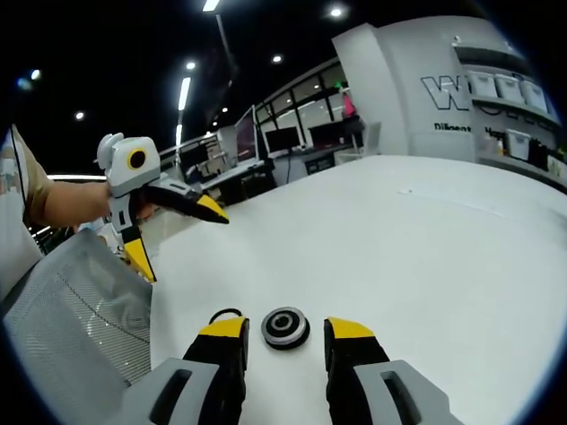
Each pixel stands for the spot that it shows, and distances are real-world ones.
- Euclidean point (423, 162)–point (267, 252): 784 millimeters.
- point (267, 252) vs point (210, 302) closest: Point (210, 302).
- Euclidean point (390, 213)–point (231, 278): 305 millimeters.
- distance from point (175, 113) to point (167, 117): 184 millimeters.
- sensor-to-point (175, 113) distance: 3000 millimeters.
- point (423, 162) observed depth: 650 millimeters.
- point (231, 278) camera depth: 265 millimeters.
